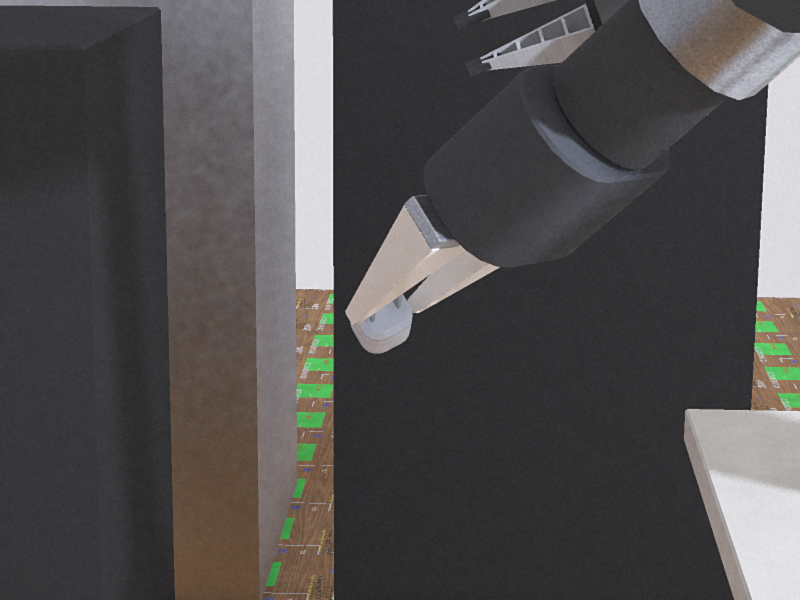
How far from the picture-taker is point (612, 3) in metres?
1.23

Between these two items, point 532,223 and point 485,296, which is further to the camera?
point 485,296

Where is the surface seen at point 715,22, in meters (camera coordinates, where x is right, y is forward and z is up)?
(0.111, 0.664, 0.098)

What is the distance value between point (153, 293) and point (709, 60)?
5.359 ft

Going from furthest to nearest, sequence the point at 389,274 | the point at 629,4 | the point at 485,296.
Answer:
the point at 485,296, the point at 389,274, the point at 629,4

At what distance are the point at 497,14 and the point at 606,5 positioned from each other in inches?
4.16

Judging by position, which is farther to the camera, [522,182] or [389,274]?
[389,274]

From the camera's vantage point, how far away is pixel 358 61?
2389 millimetres

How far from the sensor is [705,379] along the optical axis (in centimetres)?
246.6

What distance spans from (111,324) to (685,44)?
139.8 centimetres

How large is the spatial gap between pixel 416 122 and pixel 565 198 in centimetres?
170.4

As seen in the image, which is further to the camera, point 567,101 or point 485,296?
point 485,296

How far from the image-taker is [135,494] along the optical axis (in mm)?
2160

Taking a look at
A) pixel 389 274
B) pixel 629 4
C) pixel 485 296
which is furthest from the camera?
pixel 485 296

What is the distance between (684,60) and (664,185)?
1750 millimetres

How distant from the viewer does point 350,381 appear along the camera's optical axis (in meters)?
2.49

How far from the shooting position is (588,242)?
243.0cm

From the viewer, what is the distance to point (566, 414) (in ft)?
8.16

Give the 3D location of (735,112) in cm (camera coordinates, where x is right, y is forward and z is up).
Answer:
(42.4, 238.1, 23.7)

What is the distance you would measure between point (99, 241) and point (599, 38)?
1288mm

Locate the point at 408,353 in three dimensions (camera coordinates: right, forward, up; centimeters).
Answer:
(1.1, 247.7, -7.0)

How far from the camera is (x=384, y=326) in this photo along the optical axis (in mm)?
803

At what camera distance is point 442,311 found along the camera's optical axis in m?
2.46
